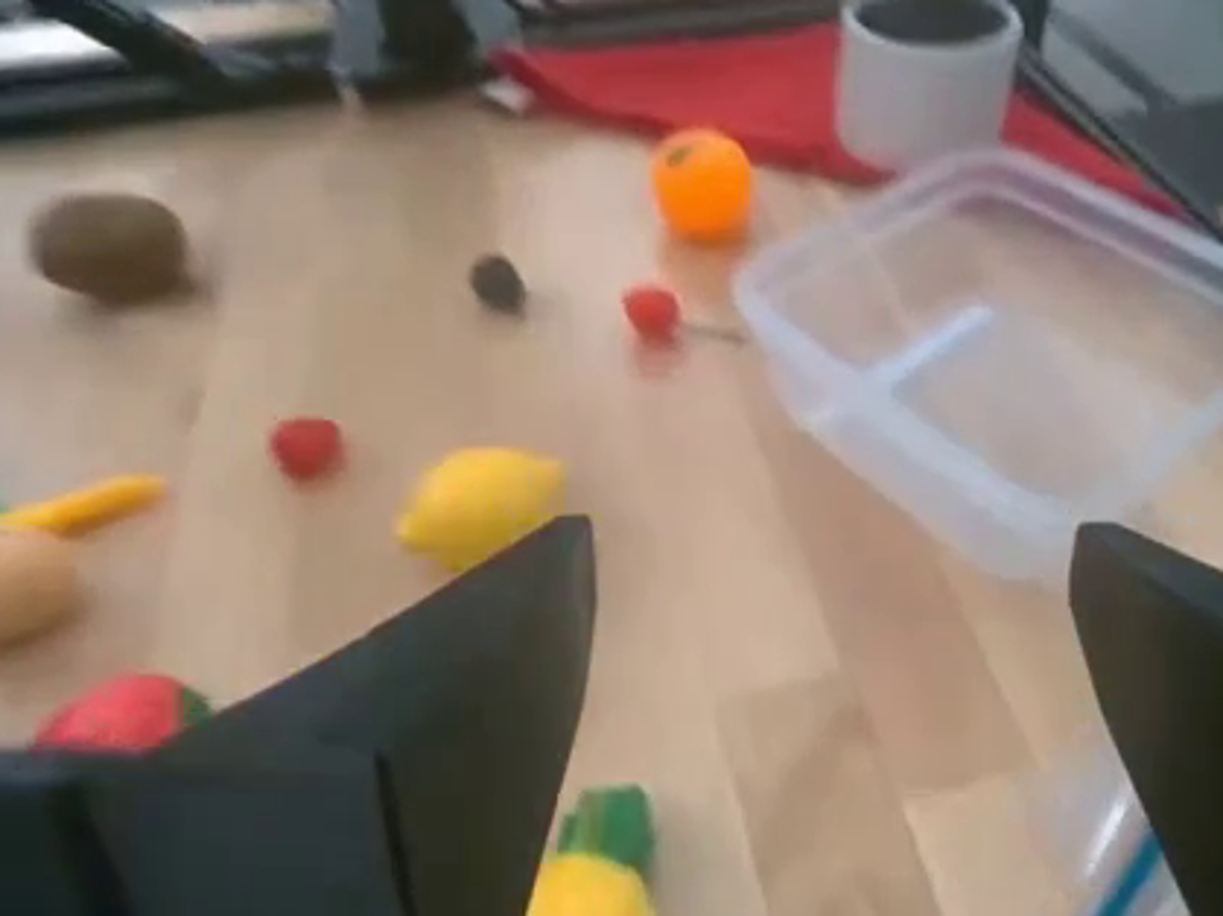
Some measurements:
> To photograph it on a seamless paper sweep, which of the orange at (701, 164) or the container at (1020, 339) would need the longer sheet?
The container.
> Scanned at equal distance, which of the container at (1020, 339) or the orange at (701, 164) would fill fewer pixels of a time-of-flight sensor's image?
The orange.
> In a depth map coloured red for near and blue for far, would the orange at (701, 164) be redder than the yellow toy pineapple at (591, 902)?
No.
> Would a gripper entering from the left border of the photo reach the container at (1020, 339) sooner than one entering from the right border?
No.
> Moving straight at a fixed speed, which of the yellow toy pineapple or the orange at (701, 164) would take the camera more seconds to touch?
The orange.
